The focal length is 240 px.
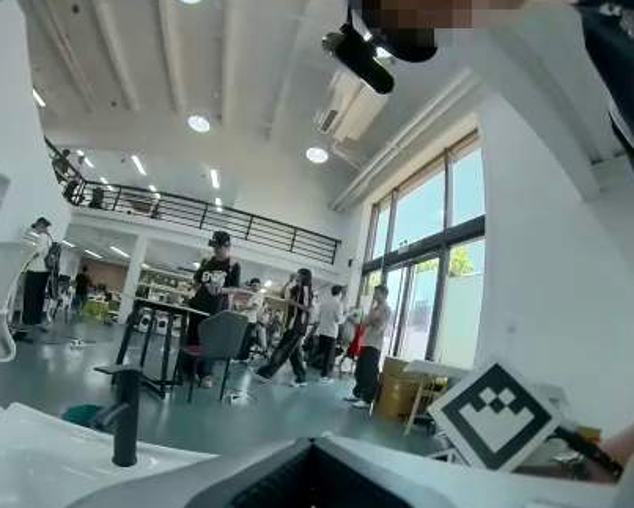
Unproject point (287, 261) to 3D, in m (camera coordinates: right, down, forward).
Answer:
(-0.723, 0.180, 5.771)

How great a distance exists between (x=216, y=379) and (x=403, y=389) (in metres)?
2.072

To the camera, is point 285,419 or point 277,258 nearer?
point 285,419

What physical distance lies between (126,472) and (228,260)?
2263 millimetres

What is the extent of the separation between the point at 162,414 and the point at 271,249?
474.7 centimetres

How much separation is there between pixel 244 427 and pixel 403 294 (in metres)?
3.388

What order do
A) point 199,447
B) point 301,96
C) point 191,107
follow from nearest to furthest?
point 199,447
point 301,96
point 191,107

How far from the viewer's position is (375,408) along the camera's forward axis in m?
2.406

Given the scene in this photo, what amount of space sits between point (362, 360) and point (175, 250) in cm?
538.0

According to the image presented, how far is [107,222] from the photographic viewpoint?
15.677ft

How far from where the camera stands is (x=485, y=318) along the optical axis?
6.911ft

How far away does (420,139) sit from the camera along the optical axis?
428.6 cm

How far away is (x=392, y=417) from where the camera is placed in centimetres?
213.8

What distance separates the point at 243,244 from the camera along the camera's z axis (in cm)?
560.0

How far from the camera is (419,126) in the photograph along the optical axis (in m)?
4.059

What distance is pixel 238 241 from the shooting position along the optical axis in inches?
220.20

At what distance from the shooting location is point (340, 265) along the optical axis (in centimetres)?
605.0

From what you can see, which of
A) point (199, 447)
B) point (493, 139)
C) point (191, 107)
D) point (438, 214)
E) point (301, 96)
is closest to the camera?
point (199, 447)

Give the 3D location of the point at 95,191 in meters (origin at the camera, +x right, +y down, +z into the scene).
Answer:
(-5.894, -2.092, 5.091)

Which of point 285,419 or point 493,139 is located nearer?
point 285,419

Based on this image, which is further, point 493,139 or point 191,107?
point 191,107

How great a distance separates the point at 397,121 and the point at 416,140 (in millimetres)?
612

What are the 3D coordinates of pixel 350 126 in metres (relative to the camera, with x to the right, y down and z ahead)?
(0.658, -2.554, 4.672)
